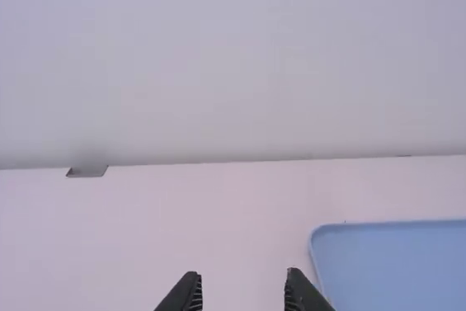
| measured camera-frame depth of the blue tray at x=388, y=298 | 0.35 m |
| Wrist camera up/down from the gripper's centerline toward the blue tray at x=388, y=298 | down |
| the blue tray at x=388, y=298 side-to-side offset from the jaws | right 0.16 m |
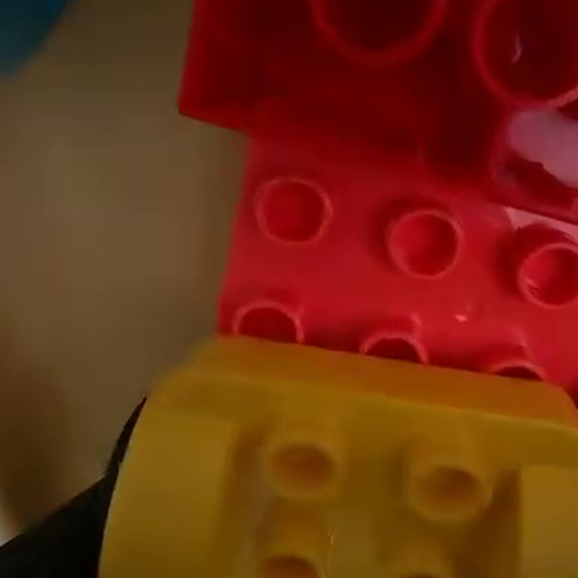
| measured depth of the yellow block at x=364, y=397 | 0.07 m |
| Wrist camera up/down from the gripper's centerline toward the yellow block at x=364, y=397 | up |
